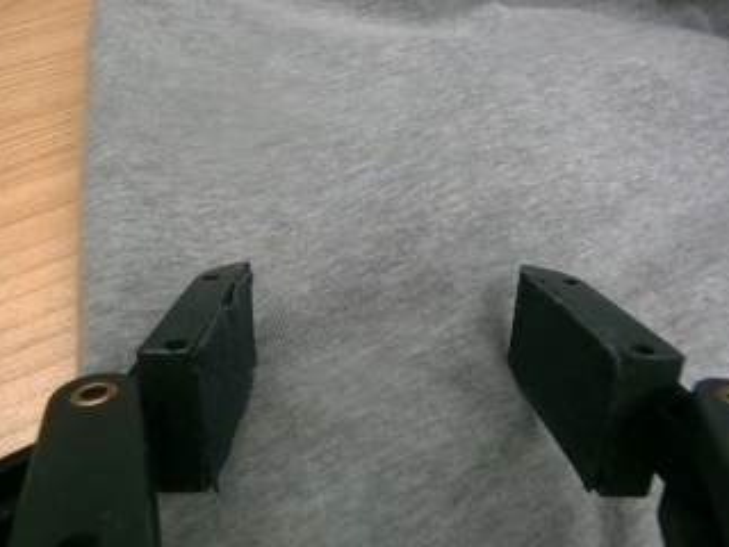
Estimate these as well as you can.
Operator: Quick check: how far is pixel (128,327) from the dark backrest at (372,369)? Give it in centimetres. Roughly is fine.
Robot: no dark backrest in this image
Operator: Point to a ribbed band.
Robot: not in this picture
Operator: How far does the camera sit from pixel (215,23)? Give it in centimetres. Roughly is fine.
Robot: 16
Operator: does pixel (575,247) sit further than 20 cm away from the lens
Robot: no
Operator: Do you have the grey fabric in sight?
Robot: yes
